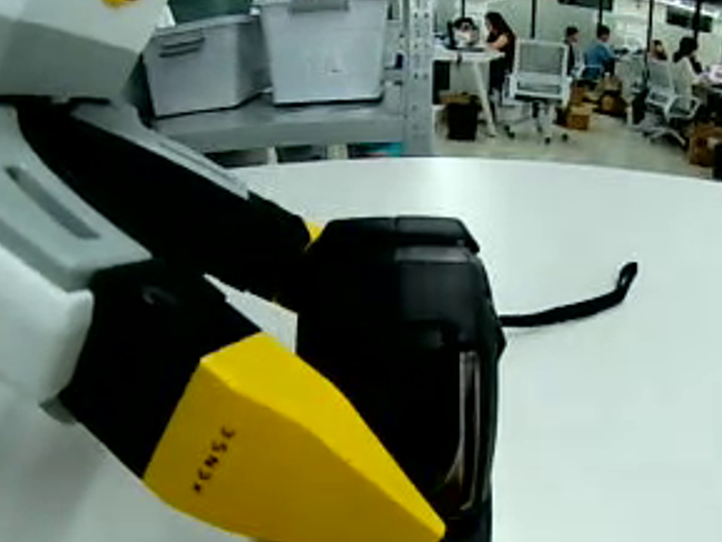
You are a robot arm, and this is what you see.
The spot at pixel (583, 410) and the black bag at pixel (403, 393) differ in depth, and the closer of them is the black bag at pixel (403, 393).
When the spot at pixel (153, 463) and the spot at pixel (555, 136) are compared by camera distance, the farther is the spot at pixel (555, 136).
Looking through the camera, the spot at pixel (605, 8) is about 5.18 meters away.
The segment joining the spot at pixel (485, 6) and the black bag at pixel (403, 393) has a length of 6.25 meters.
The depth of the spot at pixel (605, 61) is 5.10 meters.
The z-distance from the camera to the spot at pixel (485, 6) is 5.37 meters.
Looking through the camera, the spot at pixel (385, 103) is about 1.13 meters away.
